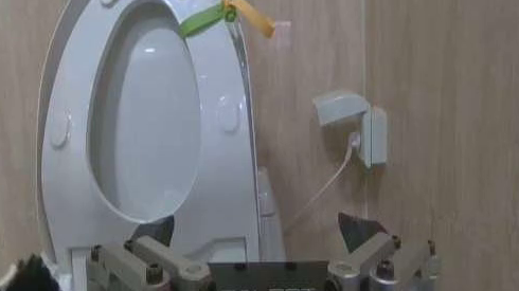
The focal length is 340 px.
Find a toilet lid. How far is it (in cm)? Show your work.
Pixel: (146, 128)
Endpoints: (40, 96), (249, 96)
Span in the image = 249 - 40 = 209 px
Actual span: about 37.1 cm
Distance from the camera = focal length * actual span / span in the image = 340 * 37.1 / 209 = 60.4 cm
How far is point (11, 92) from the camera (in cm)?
94.1
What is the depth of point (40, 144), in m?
0.595
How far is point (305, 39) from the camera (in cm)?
90.1
